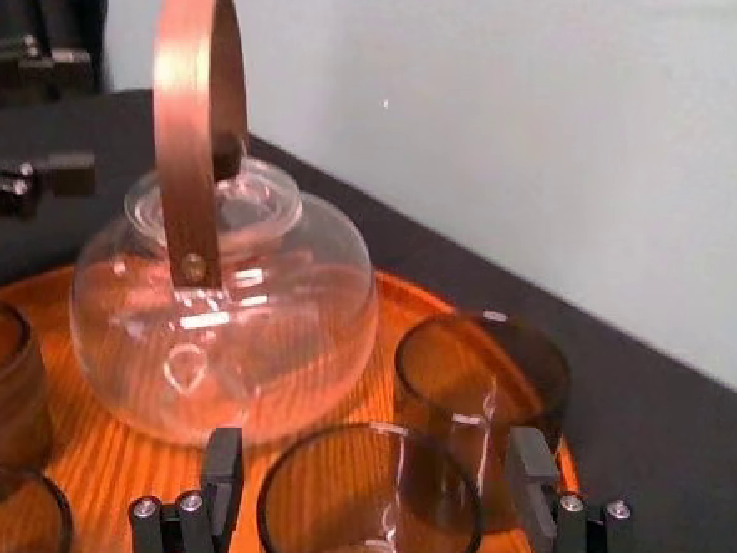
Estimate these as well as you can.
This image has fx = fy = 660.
How far away does the spot at (164, 192) sit from the point where this was shot?
A. 35.8cm
B. 21.9cm
B
How far away does the spot at (507, 365) sit from the point where this was shot?
A. 45.0cm
B. 27.6cm
C. 73.3cm
B
Guess how far the spot at (388, 495) is from the lens.
A. 46.3cm
B. 23.2cm
B
how far away is the spot at (592, 91) from the camera in this shot
A. 35.0cm
B. 16.7cm
C. 11.5cm
D. 24.2cm
A
